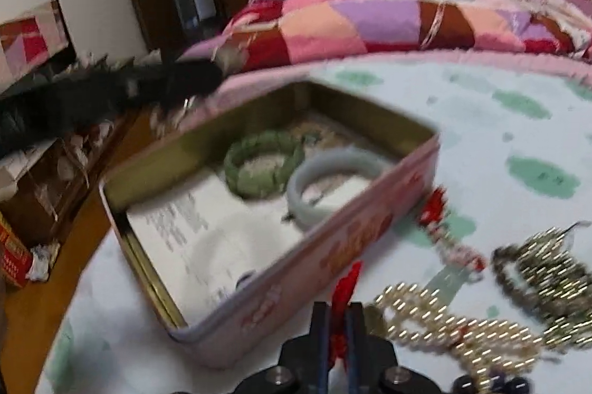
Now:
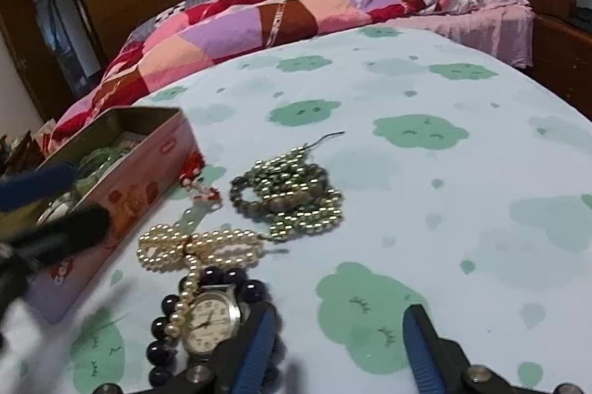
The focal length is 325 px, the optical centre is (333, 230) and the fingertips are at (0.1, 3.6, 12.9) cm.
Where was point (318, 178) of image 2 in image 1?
[591, 285]
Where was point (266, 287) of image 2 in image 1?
out of view
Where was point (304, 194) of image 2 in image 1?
[582, 302]
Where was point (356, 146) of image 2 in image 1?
out of view
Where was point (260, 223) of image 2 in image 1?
[530, 318]
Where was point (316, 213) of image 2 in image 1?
[586, 324]
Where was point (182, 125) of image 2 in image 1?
[434, 152]
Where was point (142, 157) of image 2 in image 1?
[393, 180]
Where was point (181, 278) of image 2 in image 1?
[458, 375]
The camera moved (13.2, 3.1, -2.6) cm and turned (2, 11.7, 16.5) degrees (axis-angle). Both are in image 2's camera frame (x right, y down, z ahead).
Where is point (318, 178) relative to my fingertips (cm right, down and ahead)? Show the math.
Match in image 1: (591, 285)
Lens distortion: too large to triangulate
Estimated depth ≈ 19.7 cm
Right of the camera = (x - centre x) * depth / focal length = (318 - 333) * 19.7 / 325 = -0.9 cm
Down from the camera = (y - centre y) * depth / focal length = (178 - 230) * 19.7 / 325 = -3.2 cm
Offset = (right, down, depth) - fingertips = (-0.9, -3.2, 19.7) - (0.1, 3.6, 12.9) = (-1.0, -6.8, 6.8) cm
Between the fingers? no
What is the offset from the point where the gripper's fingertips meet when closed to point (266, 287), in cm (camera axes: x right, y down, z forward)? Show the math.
Match in image 1: out of view, so can't triangulate
Estimated depth ≈ 16.3 cm
Right of the camera = (x - centre x) * depth / focal length = (266 - 333) * 16.3 / 325 = -3.4 cm
Down from the camera = (y - centre y) * depth / focal length = (287 - 230) * 16.3 / 325 = 2.9 cm
Offset = (right, down, depth) - fingertips = (-3.4, 2.9, 16.3) - (0.1, 3.6, 12.9) = (-3.5, -0.7, 3.4) cm
Between the fingers? no
